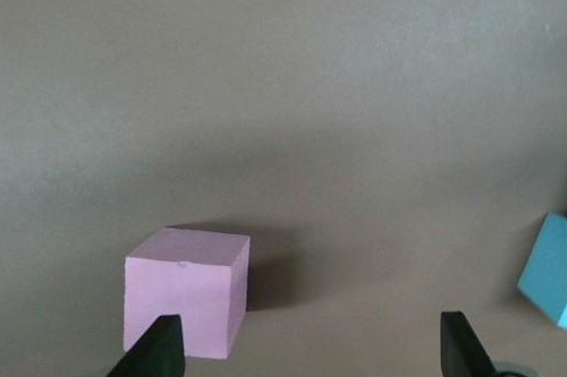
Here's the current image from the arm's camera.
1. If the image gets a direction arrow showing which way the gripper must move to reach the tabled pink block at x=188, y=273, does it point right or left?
Left
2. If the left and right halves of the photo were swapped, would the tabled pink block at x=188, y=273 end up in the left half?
No
